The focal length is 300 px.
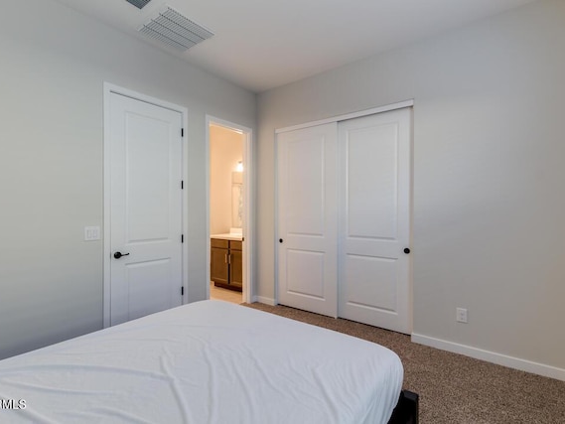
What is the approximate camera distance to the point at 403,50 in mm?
2902

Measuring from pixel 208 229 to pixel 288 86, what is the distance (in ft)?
6.68

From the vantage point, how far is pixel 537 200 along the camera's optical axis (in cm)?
231

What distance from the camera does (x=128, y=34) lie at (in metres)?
2.59

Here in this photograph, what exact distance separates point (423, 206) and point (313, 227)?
1241 millimetres

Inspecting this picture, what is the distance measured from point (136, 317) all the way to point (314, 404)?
7.40ft

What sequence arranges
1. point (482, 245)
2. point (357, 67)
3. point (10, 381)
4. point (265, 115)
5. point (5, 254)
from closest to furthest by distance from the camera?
point (10, 381) → point (5, 254) → point (482, 245) → point (357, 67) → point (265, 115)

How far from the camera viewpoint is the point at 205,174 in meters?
3.25

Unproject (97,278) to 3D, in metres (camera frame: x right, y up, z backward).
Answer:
(-1.52, -0.55, -2.39)

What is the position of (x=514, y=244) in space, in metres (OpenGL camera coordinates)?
(1.81, -0.26, -2.40)

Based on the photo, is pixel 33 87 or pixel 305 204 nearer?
pixel 33 87

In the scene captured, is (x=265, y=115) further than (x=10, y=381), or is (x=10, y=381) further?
(x=265, y=115)

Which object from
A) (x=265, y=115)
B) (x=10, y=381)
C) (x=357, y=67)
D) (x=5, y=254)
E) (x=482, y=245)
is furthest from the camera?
(x=265, y=115)

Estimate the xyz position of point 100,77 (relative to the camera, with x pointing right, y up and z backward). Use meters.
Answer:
(-1.51, 1.12, -2.41)

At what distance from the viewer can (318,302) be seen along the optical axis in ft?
11.6

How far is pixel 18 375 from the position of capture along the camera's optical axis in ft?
3.53

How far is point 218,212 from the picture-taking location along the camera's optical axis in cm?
548

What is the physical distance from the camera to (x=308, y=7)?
231cm

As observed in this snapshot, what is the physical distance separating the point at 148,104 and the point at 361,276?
2.77 metres

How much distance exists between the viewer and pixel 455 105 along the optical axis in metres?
2.64

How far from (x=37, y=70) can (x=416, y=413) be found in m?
3.11

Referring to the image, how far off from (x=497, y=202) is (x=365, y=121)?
1427mm
